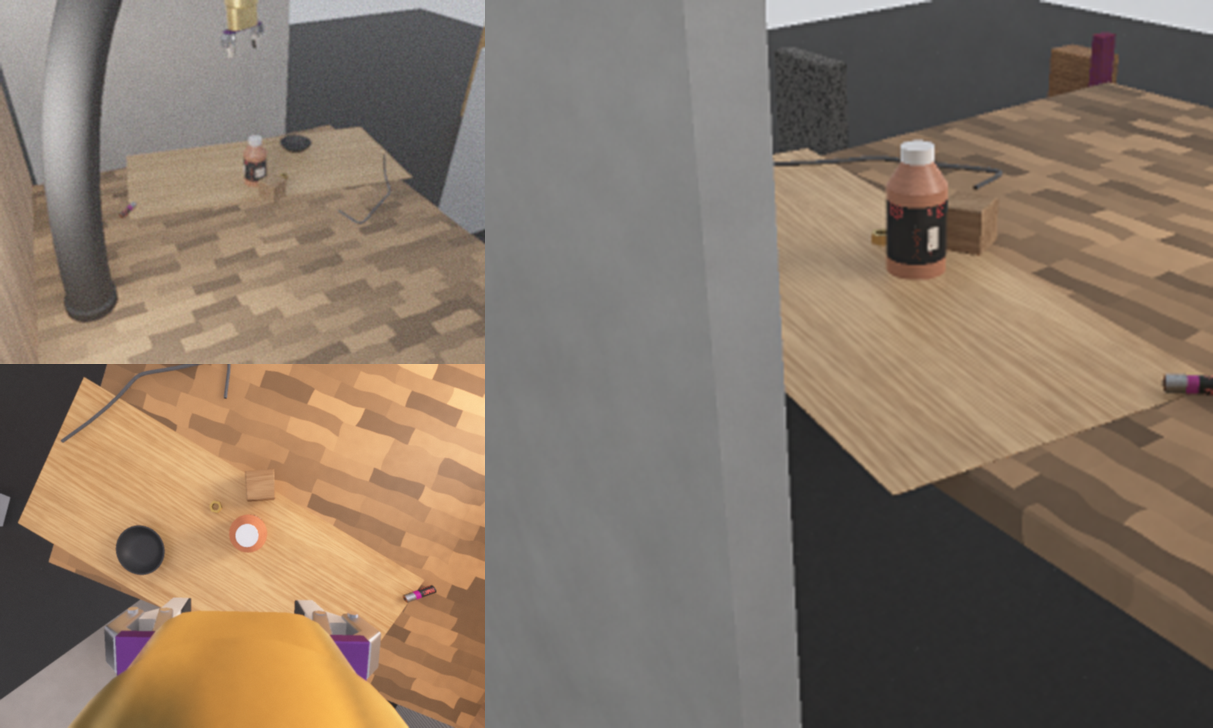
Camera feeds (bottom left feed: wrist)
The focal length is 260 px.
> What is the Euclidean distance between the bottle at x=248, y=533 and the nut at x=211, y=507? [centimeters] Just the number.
13.3
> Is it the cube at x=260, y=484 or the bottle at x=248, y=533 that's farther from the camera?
cube
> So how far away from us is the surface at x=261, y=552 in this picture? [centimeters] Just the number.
46.3
